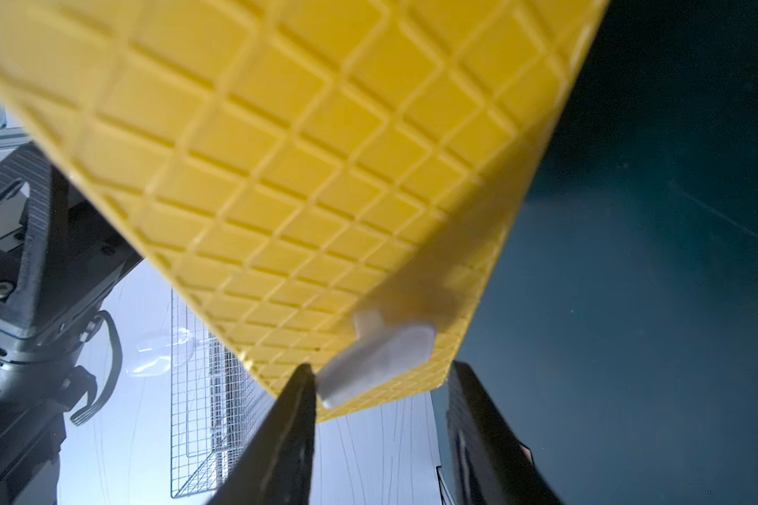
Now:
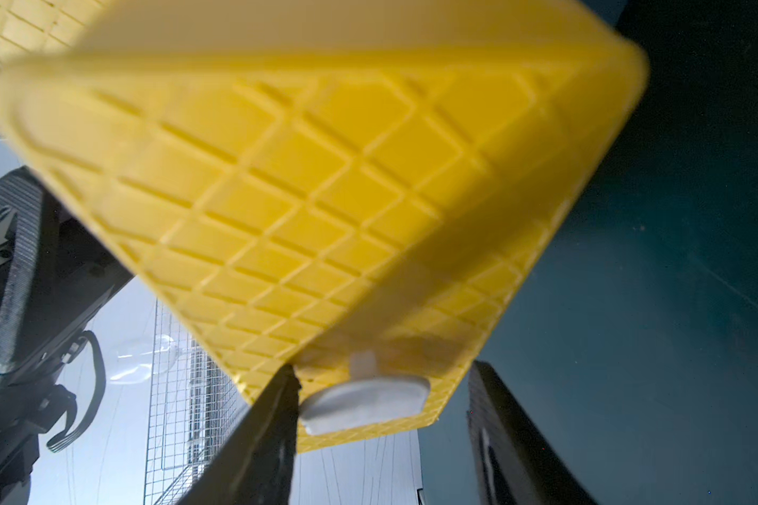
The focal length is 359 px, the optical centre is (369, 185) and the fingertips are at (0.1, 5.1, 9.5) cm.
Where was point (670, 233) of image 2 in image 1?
[651, 165]
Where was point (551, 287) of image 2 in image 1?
[545, 237]
